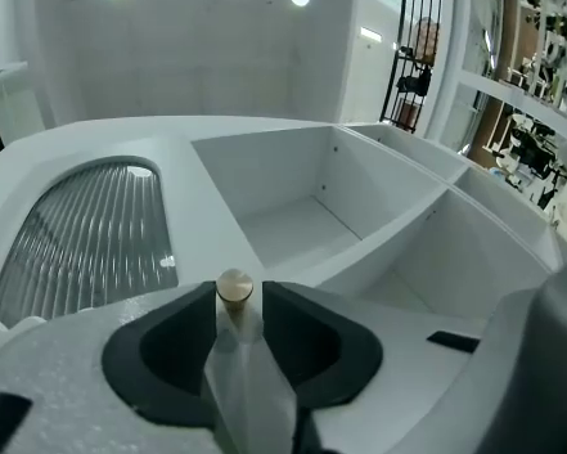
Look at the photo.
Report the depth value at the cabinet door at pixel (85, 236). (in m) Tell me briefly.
In camera coordinates, the cabinet door at pixel (85, 236) has a depth of 0.13 m.

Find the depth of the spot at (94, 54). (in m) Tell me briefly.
The spot at (94, 54) appears at a camera distance of 1.36 m.

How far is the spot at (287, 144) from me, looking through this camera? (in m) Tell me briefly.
The distance from the camera to the spot at (287, 144) is 0.44 m.

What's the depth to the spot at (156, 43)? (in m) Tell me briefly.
In this image, the depth of the spot at (156, 43) is roughly 1.83 m.

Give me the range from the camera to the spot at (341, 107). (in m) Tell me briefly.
The distance from the camera to the spot at (341, 107) is 3.80 m.

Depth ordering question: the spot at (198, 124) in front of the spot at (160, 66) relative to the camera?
yep

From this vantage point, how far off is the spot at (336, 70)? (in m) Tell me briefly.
Measured from the camera, the spot at (336, 70) is 3.39 m away.

